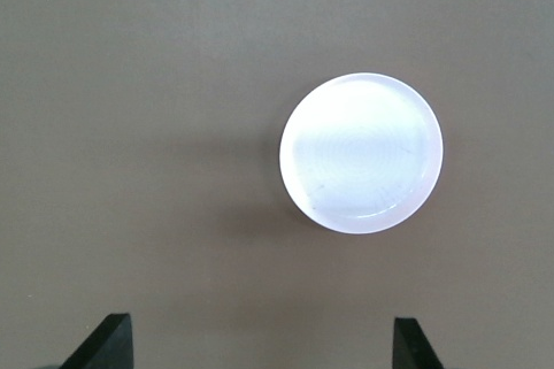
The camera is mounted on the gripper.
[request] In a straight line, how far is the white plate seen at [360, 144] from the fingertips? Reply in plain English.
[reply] I estimate 36.5 cm.
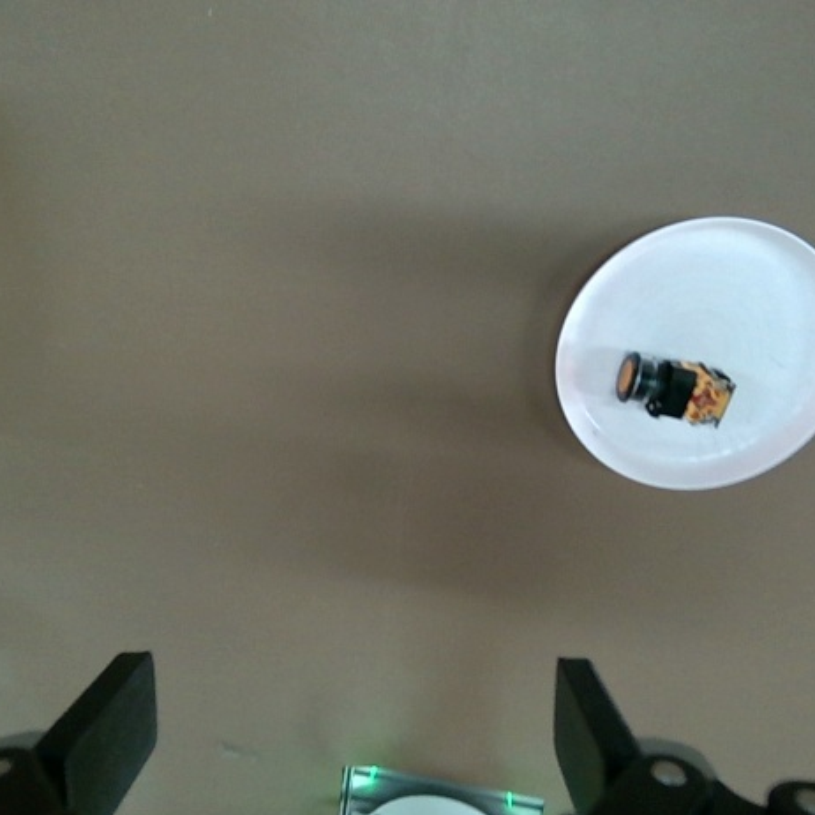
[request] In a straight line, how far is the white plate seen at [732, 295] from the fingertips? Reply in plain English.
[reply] I estimate 37.7 cm.
